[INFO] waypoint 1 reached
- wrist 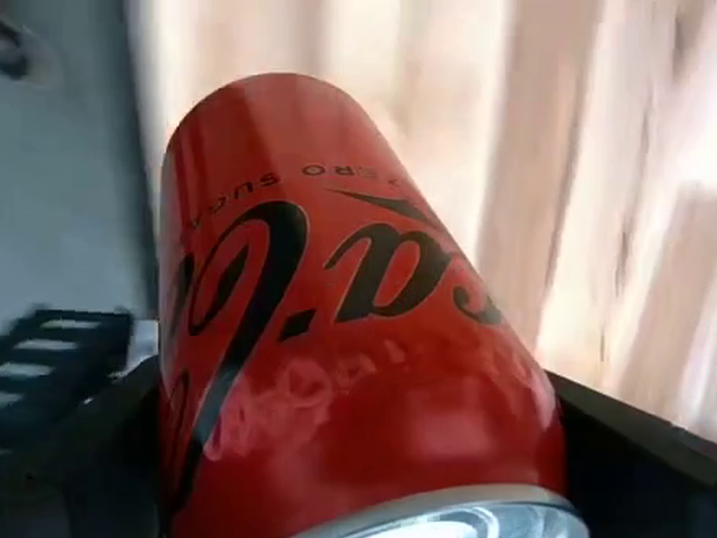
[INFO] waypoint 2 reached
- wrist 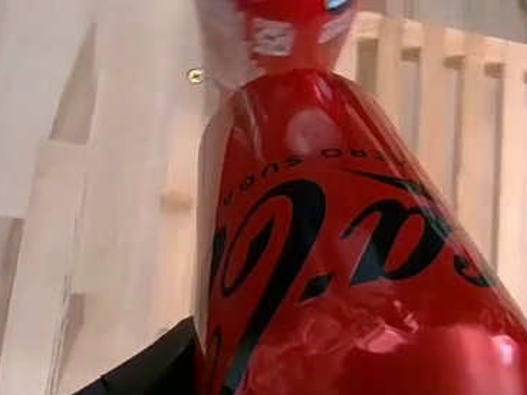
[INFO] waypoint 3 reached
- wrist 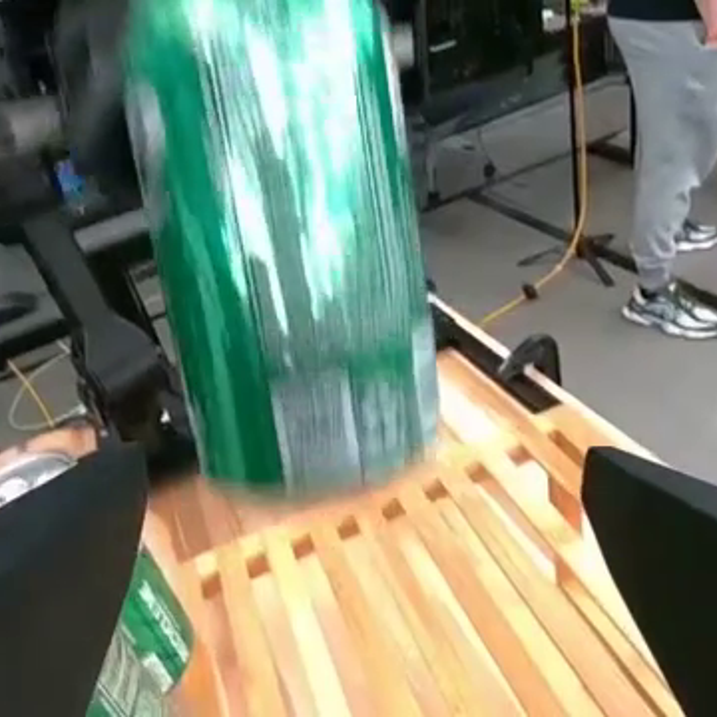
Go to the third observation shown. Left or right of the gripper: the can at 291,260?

Left!

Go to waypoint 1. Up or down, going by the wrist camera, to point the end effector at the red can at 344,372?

Go up.

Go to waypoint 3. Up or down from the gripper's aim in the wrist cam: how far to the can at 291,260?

You need 2.7 centimeters up.

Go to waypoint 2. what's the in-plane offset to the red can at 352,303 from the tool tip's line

0.6 centimeters to the left and 2.6 centimeters up to line up with the red can at 352,303.

